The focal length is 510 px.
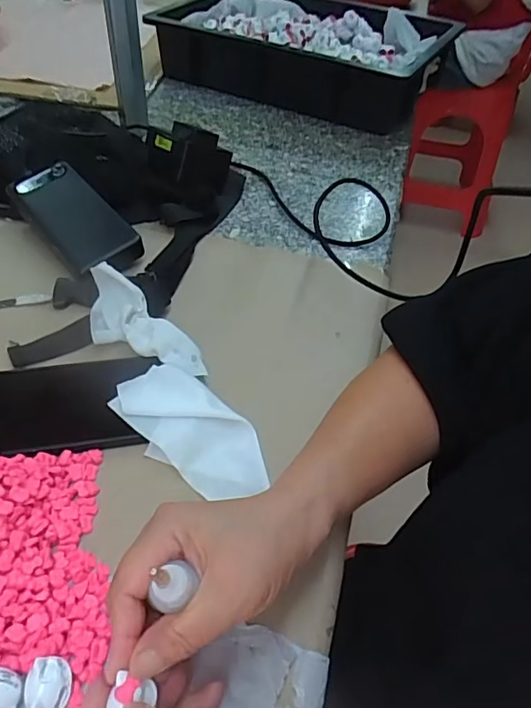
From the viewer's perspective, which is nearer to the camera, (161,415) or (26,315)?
(161,415)

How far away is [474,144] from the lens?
2.074m

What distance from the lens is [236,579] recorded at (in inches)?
9.54

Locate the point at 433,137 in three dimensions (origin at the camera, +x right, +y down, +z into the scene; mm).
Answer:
(632, -816, 1947)

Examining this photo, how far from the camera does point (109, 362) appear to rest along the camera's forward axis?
0.410m

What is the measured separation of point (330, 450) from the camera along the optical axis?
0.316 metres

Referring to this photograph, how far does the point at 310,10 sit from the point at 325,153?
1.309ft

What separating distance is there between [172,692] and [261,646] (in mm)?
60

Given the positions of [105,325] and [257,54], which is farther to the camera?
[257,54]

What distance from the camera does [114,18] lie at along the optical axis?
2.017ft

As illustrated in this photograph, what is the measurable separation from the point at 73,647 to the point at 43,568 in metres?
0.048

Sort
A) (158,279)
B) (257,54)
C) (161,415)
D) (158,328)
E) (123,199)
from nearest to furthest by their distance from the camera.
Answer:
1. (161,415)
2. (158,328)
3. (158,279)
4. (123,199)
5. (257,54)

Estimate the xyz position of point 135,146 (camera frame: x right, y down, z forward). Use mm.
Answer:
(-144, -229, 564)

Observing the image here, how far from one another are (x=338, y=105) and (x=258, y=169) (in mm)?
200

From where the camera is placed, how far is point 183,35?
2.622 feet

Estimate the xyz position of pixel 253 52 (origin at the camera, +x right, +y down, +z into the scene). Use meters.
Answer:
(-0.018, -0.453, 0.769)

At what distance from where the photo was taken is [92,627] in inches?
11.10

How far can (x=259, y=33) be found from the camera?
0.807 meters

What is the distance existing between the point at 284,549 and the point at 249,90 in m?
0.752

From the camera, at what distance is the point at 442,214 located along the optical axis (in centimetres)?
186.4

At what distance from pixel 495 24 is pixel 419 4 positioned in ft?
1.139

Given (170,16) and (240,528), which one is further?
(170,16)

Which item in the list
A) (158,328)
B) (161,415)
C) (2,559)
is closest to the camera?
(2,559)
